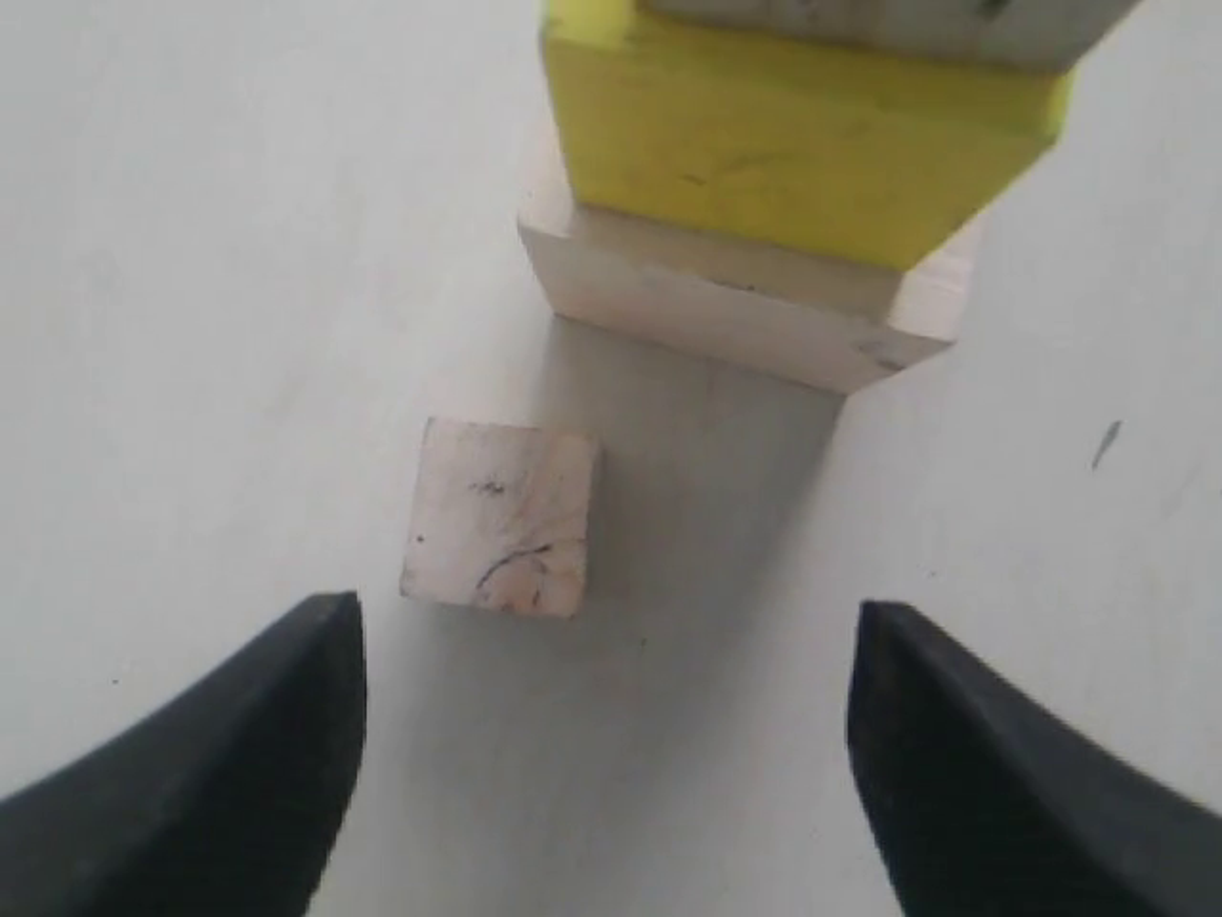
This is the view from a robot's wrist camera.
1. From which side of the photo should a sideways-moving cover start so that the yellow cube at 770,138 stays visible longer than the smallest cube at 503,491, left or right?
[A] right
[B] left
[B]
2. Suppose a coordinate system puts the smallest cube at 503,491 at a higher x than the yellow cube at 770,138. Toward which image side, left or right, does x increase?
[A] right
[B] left
[B]
3. Suppose scene points in front of the lens get negative z values. Which object's z is the maximum of the two, the smallest cube at 503,491 or the yellow cube at 770,138?
[A] the smallest cube
[B] the yellow cube
[B]
4. Would the wood cube at 825,323 need a longer hook than the yellow cube at 770,138 to pull it in to the camera?
[A] yes
[B] no
[A]
